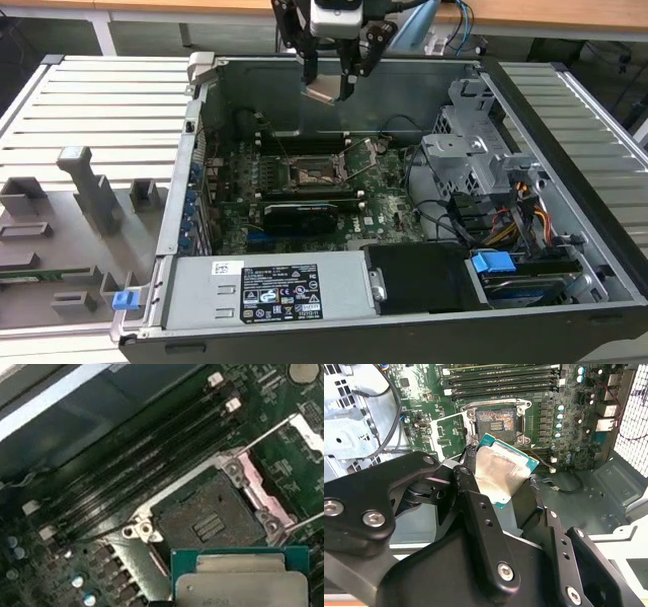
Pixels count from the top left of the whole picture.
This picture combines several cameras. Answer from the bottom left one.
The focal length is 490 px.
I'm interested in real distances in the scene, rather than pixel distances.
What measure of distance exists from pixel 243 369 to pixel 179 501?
10.0 centimetres

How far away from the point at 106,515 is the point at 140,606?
6.4 centimetres

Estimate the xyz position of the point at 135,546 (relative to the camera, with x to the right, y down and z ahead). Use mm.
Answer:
(-17, 40, 338)

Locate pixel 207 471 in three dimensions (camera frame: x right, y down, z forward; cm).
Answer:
(3.0, -1.0, 32.9)

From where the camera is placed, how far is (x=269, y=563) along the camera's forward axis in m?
0.166

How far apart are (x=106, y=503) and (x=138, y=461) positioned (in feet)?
0.116

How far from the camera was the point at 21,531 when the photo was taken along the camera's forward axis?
34.8 cm

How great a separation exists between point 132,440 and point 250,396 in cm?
8.6

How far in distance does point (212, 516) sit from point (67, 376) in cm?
16.9

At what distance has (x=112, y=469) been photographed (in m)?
0.338

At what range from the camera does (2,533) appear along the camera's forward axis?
1.147ft

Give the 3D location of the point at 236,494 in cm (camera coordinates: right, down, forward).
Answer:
(5.0, 0.6, 32.5)

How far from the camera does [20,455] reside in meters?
0.280

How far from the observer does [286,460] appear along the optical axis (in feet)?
1.062

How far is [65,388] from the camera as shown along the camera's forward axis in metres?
0.189

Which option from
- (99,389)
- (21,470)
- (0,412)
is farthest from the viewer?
(21,470)

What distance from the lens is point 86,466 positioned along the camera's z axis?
339mm

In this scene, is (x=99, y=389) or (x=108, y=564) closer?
(x=99, y=389)

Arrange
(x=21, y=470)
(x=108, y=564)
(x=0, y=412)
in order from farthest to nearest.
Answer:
(x=108, y=564) → (x=21, y=470) → (x=0, y=412)

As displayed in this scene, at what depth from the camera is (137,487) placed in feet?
1.103

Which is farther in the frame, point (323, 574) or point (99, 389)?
point (323, 574)

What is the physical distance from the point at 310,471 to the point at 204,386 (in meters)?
0.092
